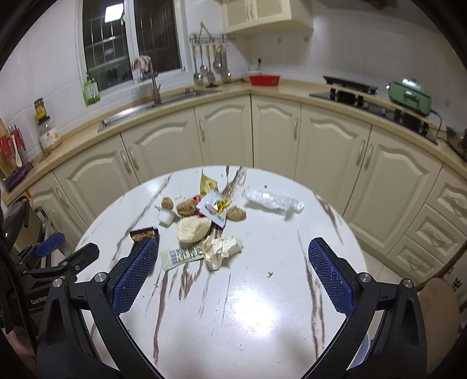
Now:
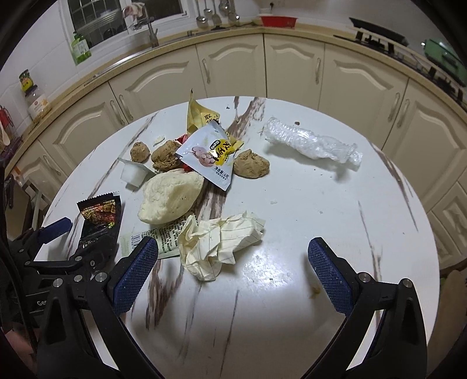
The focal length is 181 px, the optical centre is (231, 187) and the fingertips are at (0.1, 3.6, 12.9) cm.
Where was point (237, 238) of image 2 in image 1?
[229, 246]
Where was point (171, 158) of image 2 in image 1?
[191, 209]
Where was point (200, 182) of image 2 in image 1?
[210, 222]
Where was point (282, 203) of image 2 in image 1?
[252, 233]
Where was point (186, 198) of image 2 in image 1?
[203, 230]
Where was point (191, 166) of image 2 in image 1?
[204, 214]
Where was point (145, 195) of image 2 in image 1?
[178, 229]
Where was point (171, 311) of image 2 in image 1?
[194, 288]
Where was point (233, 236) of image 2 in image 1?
[227, 245]
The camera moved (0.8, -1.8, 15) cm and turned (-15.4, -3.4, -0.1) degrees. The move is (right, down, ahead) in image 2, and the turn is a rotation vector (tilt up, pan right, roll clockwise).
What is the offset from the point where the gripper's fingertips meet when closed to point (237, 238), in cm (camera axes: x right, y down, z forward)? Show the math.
Match in image 1: (229, 246)
Lens distortion: too large to triangulate
Depth by eye ≈ 11.5 cm
Right of the camera = (x - centre x) × depth / focal length = (237 - 231) × 11.5 / 181 = 0.4 cm
Down from the camera = (y - centre y) × depth / focal length = (238 - 187) × 11.5 / 181 = 3.2 cm
From the fingertips = (right, down, depth) - fingertips = (0.4, 3.2, 11.5) - (0.1, 3.6, 12.9) = (0.3, -0.4, -1.4) cm
If I closed now, would that point be between the fingertips? yes
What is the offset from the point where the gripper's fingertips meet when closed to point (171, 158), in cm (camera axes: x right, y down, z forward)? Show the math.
Match in image 1: (191, 209)
Lens distortion: small
Corrected for the turn = (191, 209) rotated by (15.4, 3.4, 0.1) degrees = (202, 160)
Shift in x = 202 - 171 = 31 px
Pixels from centre = 202 - 231 = -29 px
Depth = (focal length × move right - pixels from centre × move ahead) / shift = (181 × 0.8 - (-29) × 15) / 31 = (144.8 - (-435)) / 31 = 579.8 / 31 = 18.7 cm
Right of the camera ≈ -6.6 cm
Down from the camera ≈ -3.2 cm
From the fingertips = (right, down, depth) - fingertips = (-6.6, -3.2, 18.7) - (0.1, 3.6, 12.9) = (-6.7, -6.8, 5.8) cm
If I closed now, would that point be between the fingertips? no
